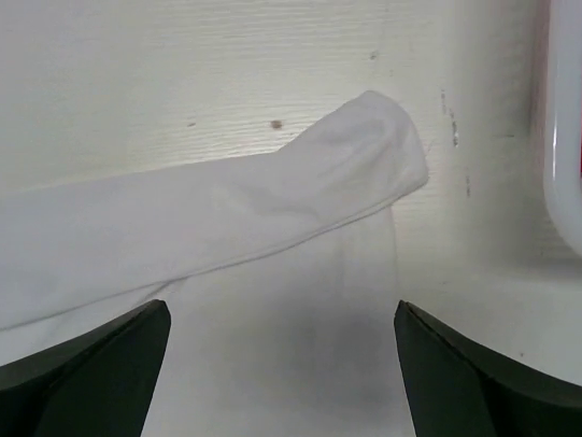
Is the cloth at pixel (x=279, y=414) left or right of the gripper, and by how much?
Best guess: 8 mm left.
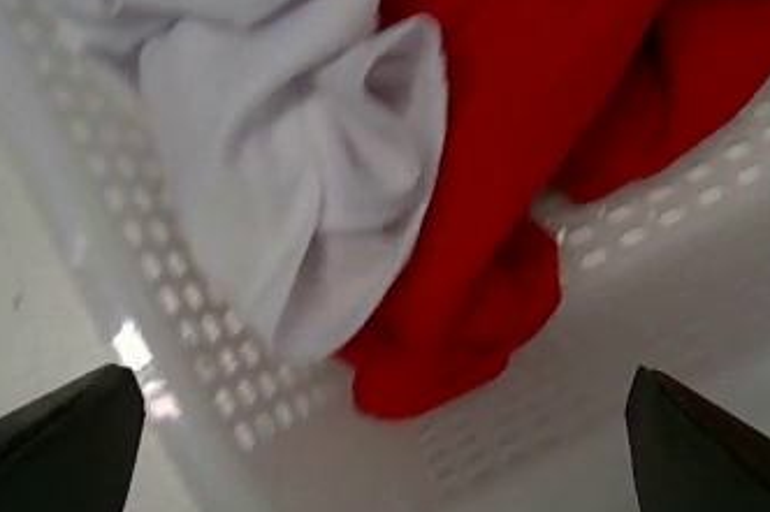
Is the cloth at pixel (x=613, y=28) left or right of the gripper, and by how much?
Best guess: 54 mm right.
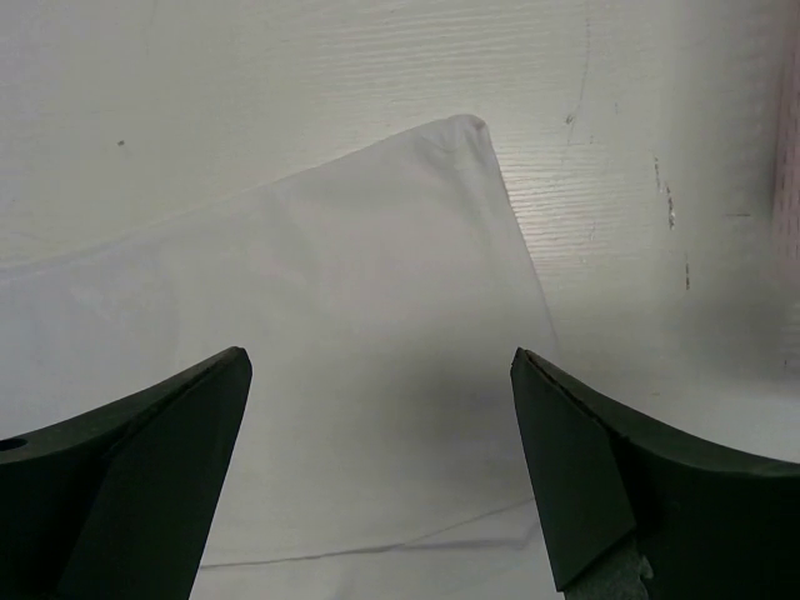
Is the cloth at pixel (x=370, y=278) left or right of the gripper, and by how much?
Best guess: 11 mm left.
